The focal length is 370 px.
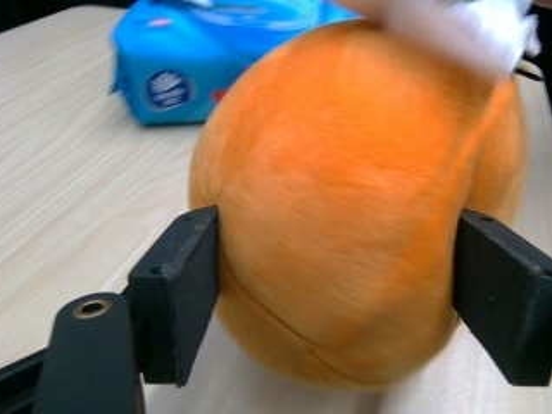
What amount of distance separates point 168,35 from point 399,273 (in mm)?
238

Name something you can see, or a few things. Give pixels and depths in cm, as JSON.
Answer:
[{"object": "orange plush ball", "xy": [356, 199], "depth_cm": 8.1}, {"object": "white wipe", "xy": [466, 30], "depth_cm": 9.9}, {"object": "wooden table", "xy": [28, 199], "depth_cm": 23.7}]

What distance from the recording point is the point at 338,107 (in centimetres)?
9.9

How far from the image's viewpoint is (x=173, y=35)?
10.04 inches

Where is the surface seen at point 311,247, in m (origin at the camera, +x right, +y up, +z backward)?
(0.008, -0.009, -0.078)

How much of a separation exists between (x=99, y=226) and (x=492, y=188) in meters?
0.20

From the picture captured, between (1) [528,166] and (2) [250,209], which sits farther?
(1) [528,166]

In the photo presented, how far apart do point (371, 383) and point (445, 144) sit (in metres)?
0.06

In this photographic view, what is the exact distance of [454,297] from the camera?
0.09m

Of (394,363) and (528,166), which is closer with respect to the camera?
(394,363)

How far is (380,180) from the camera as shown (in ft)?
0.30

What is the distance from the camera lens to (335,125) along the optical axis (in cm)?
9.7

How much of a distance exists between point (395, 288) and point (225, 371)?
0.320 ft

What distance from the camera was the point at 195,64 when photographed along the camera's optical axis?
10.07 inches

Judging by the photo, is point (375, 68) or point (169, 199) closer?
point (375, 68)

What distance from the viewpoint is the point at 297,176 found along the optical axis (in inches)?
3.16

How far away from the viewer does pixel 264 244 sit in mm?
83

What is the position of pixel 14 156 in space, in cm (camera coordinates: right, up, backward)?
(-18.4, 3.6, -27.1)
